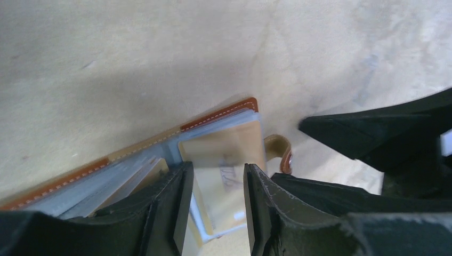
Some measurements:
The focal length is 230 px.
axial distance tip to the gold card at x=218, y=151: 0.8 cm
